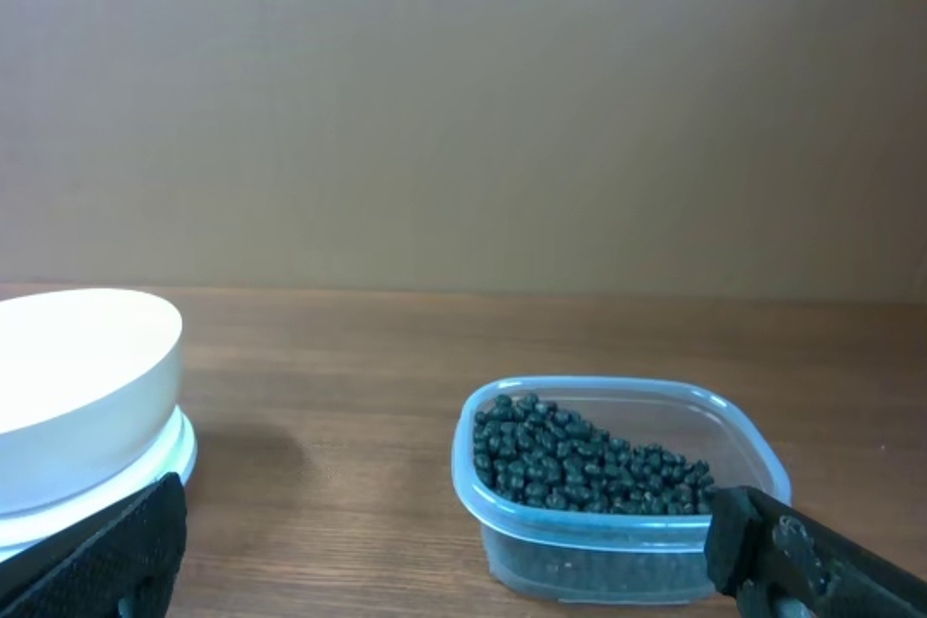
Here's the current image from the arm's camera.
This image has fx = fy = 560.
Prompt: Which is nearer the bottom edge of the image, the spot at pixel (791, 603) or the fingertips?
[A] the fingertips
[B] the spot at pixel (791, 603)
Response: B

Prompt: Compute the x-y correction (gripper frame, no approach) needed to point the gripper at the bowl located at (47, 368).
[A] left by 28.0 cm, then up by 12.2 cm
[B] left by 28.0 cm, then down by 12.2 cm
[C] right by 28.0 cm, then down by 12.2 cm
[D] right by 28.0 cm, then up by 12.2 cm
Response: B

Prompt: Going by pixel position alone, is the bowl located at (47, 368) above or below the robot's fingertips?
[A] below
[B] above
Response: B

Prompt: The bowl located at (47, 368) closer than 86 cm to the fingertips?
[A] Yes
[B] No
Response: A

